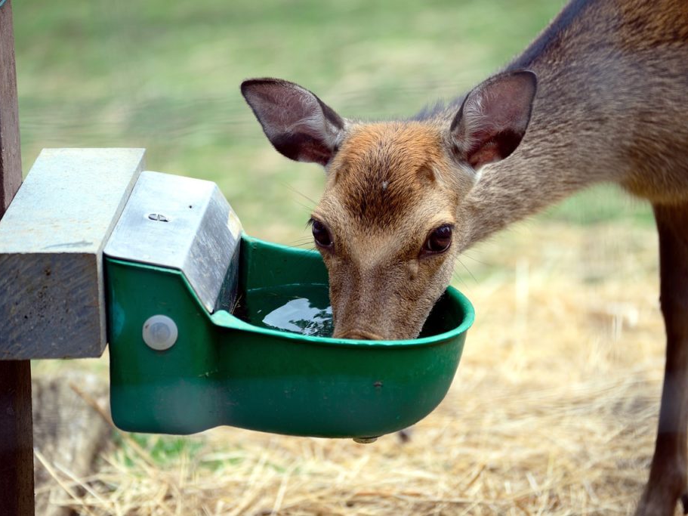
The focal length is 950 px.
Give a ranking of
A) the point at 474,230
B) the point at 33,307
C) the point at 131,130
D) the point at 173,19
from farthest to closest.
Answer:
the point at 173,19 > the point at 131,130 > the point at 474,230 > the point at 33,307

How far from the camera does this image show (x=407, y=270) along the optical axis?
2.84 m

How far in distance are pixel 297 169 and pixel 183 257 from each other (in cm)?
560

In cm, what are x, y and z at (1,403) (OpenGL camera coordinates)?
(-90, -38, -249)

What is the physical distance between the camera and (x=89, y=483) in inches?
147

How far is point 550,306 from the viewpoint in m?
5.86

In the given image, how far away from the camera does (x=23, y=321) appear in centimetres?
218

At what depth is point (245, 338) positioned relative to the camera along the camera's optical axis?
2.31m

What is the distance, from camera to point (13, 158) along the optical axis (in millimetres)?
2484

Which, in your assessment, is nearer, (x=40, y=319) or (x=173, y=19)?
(x=40, y=319)

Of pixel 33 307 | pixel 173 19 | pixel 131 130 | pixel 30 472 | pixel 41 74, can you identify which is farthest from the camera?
pixel 173 19

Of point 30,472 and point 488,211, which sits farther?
point 488,211

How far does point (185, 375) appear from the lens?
91.0 inches

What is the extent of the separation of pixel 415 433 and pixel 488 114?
1915mm

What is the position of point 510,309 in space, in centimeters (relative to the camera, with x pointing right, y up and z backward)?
(103, -32, -589)

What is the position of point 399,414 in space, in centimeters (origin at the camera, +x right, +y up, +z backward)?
(14, -40, -240)

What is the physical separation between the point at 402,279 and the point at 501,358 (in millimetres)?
2648

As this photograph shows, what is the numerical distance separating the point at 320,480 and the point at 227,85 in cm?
570

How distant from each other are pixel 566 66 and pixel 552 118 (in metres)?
0.22

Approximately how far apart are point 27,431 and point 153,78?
7.04 metres

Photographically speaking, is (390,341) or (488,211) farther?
(488,211)

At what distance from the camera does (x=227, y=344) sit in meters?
2.33

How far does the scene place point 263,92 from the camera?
10.2 feet
